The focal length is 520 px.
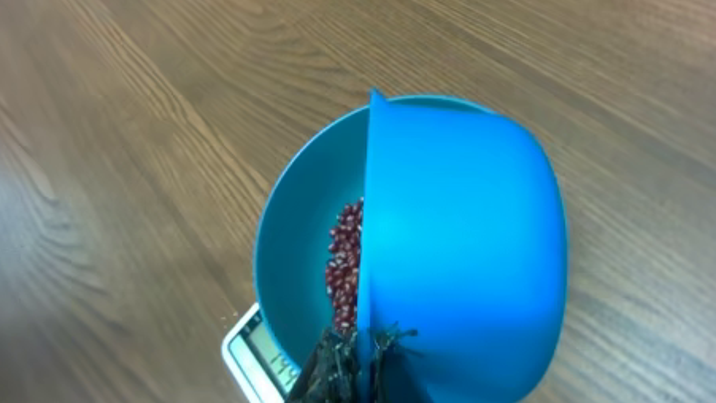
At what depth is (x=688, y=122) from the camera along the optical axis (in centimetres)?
33.9

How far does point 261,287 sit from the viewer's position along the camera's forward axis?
0.289 meters

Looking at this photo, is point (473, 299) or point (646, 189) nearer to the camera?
point (473, 299)

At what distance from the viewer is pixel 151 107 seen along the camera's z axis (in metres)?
0.535

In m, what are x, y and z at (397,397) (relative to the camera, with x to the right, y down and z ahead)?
(0.005, 0.026, 0.069)

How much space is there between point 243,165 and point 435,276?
381 millimetres

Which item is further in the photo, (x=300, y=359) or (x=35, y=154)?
(x=35, y=154)

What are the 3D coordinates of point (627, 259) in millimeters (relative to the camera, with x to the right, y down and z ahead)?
(171, 37, 321)

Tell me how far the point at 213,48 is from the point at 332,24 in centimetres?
13.7

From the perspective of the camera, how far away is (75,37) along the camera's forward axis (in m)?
0.637

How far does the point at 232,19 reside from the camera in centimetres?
54.5

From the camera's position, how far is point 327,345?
0.085 metres

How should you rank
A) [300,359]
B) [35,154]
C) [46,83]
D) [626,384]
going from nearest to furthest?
[300,359] → [626,384] → [35,154] → [46,83]

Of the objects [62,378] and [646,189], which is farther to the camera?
[62,378]

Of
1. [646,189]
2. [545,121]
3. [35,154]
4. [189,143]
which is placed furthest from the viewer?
[35,154]

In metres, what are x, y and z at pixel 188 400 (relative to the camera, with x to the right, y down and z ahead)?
(-0.126, 0.147, 0.392)

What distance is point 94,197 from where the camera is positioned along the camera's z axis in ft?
1.679

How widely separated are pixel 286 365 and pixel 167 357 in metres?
0.114

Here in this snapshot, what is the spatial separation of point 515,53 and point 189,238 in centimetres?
31.5

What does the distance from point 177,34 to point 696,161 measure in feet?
1.681

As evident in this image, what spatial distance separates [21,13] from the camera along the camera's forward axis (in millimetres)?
708

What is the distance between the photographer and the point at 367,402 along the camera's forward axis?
2.99 inches

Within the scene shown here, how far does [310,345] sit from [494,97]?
236mm
